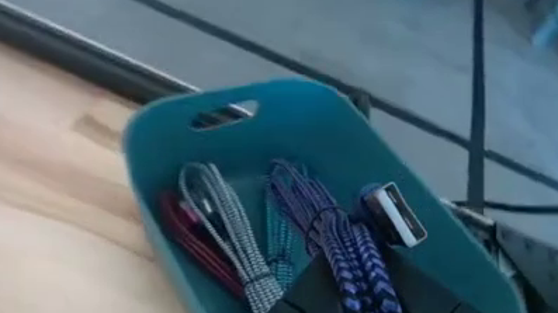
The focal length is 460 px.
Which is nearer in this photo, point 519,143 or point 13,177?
point 13,177

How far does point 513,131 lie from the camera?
7.114 feet

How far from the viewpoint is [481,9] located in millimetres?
3118

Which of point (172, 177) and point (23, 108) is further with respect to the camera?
point (23, 108)

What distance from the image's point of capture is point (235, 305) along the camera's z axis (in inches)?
9.92

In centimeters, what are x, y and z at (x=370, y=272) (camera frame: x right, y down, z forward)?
(1.8, 2.2, 8.6)

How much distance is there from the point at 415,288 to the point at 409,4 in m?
3.012

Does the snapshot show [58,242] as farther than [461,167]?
No

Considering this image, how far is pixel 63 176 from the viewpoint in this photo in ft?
0.995

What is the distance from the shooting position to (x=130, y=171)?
0.231m

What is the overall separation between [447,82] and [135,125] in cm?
231.2

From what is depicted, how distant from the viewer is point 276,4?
2.369m

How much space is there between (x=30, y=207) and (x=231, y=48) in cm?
179.8

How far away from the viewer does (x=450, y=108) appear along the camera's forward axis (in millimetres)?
2158

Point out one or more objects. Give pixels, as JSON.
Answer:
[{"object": "silver metal plug", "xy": [398, 216]}]

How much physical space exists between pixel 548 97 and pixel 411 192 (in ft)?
8.842

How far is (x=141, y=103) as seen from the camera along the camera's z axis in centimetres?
36.4

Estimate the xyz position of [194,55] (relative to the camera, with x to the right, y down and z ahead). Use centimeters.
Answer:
(-33.4, -40.3, 190.5)
